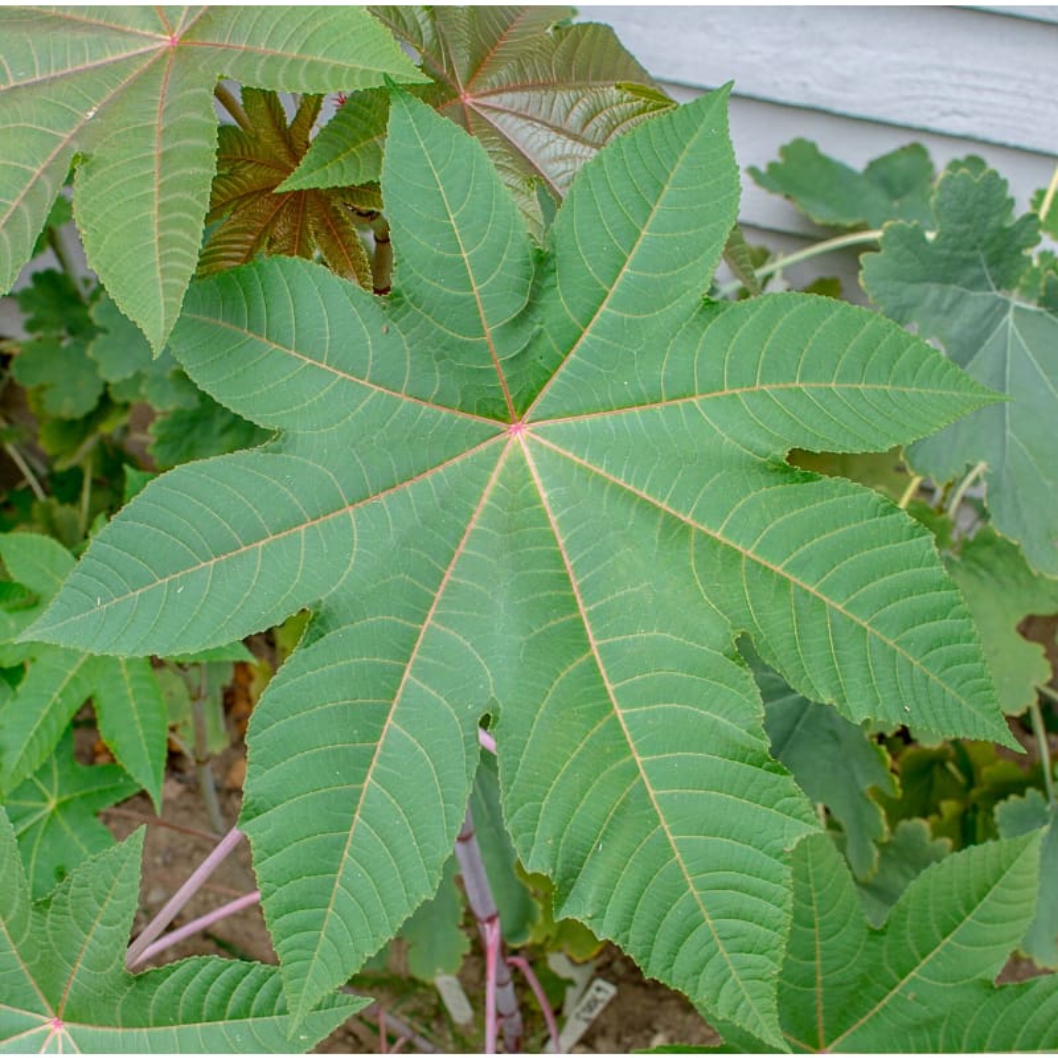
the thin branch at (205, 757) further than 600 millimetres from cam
Yes
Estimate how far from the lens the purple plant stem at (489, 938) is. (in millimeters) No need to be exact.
Roughly 716 millimetres
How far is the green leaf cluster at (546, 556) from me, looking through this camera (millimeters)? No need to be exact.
Roughly 560 millimetres
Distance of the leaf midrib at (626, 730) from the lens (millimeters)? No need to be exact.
Roughly 541 millimetres
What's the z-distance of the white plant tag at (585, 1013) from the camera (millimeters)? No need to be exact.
Roughly 925 millimetres
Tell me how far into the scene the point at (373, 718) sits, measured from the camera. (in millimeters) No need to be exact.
Roughly 538 millimetres
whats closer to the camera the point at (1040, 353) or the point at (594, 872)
The point at (594, 872)
